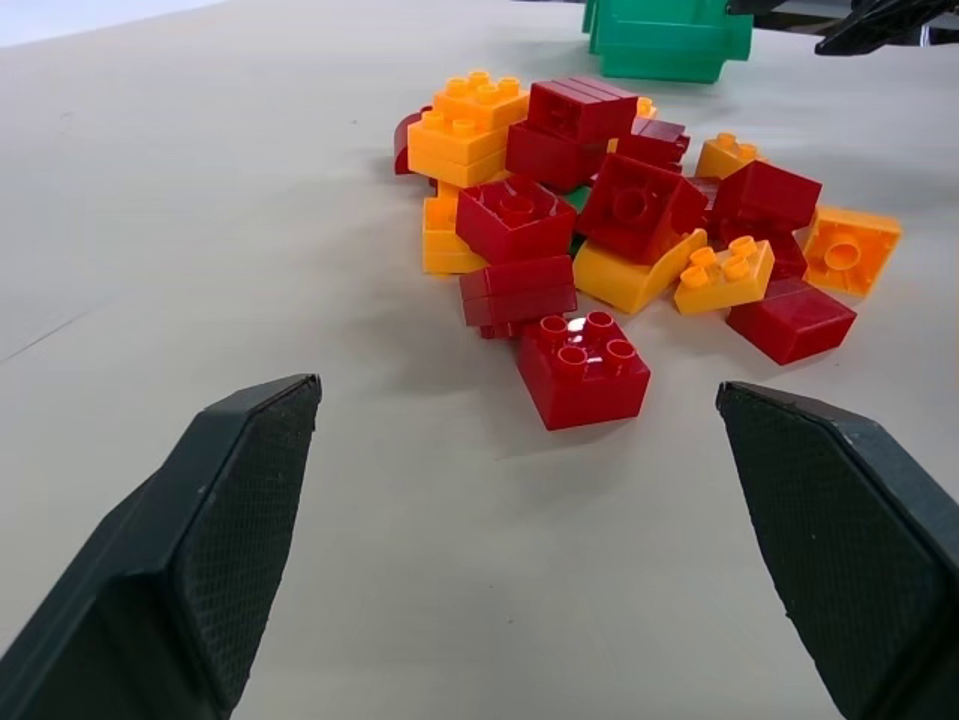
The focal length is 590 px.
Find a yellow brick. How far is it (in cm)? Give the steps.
Pixel: (717, 281)
Opposite edges: (680, 284), (773, 263)
Span in pixels = √((773 − 680)² + (284 − 263)²) = 95 px
Actual span ≈ 3.4 cm
Depth = focal length × actual span ÷ span in pixels = 590 × 3.4 ÷ 95 = 21.1 cm
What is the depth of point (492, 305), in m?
0.20
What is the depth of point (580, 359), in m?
0.18
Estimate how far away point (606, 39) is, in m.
0.46
